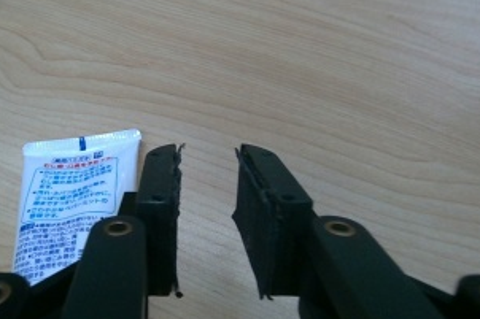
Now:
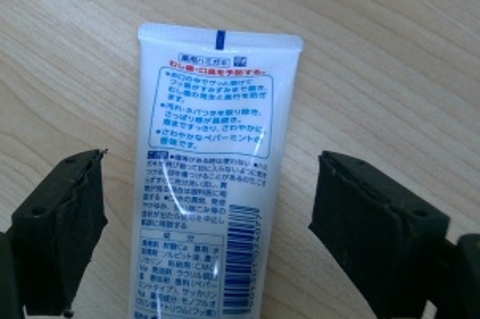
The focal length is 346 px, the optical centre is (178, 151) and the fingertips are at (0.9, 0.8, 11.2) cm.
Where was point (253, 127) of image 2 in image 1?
[100, 192]
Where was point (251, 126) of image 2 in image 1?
[99, 191]
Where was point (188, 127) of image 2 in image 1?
[53, 204]
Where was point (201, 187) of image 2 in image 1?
[57, 242]
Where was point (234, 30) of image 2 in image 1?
[91, 135]
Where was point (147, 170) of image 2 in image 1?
[18, 241]
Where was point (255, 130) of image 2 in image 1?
[101, 194]
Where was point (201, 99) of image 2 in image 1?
[66, 184]
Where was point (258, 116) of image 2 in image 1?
[104, 184]
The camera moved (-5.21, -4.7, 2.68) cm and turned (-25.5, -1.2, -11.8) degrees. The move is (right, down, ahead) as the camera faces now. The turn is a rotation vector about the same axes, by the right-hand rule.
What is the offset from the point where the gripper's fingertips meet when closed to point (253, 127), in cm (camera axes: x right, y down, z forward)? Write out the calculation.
Same point in image 1: (100, 192)
Lens distortion: small
Corrected for the turn = (100, 192) rotated by (25.5, 1.2, 11.8) degrees = (113, 17)
Disparity in x = 113 - 253 = -140 px
Pixels from centre = 113 - 178 = -65 px
Depth = (focal length · move right - pixels from centre · move ahead) / disparity = (346 · (-5.21) - (-65) · 2.68) / (-140) = (-1802.66 - (-174.2)) / (-140) = -1628.46 / (-140) = 11.6 cm
Right of the camera = (x - centre x) · depth / focal length = (253 - 178) · 11.6 / 346 = 2.5 cm
Down from the camera = (y - centre y) · depth / focal length = (127 - 151) · 11.6 / 346 = -0.8 cm
Offset = (right, down, depth) - fingertips = (2.5, -0.8, 11.6) - (0.9, 0.8, 11.2) = (1.6, -1.6, 0.4) cm
If I closed now, would that point be between the fingertips? maybe
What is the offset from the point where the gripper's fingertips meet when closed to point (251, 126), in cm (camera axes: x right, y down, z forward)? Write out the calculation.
Same point in image 1: (99, 191)
Lens distortion: small
Corrected for the turn = (99, 191) rotated by (25.5, 1.2, 11.8) degrees = (112, 16)
Disparity in x = 112 - 251 = -139 px
Pixels from centre = 112 - 178 = -66 px
Depth = (focal length · move right - pixels from centre · move ahead) / disparity = (346 · (-5.21) - (-66) · 2.68) / (-139) = (-1802.66 - (-176.88)) / (-139) = -1625.78 / (-139) = 11.7 cm
Right of the camera = (x - centre x) · depth / focal length = (251 - 178) · 11.7 / 346 = 2.5 cm
Down from the camera = (y - centre y) · depth / focal length = (126 - 151) · 11.7 / 346 = -0.8 cm
Offset = (right, down, depth) - fingertips = (2.5, -0.8, 11.7) - (0.9, 0.8, 11.2) = (1.6, -1.6, 0.5) cm
If I closed now, would that point be between the fingertips? maybe
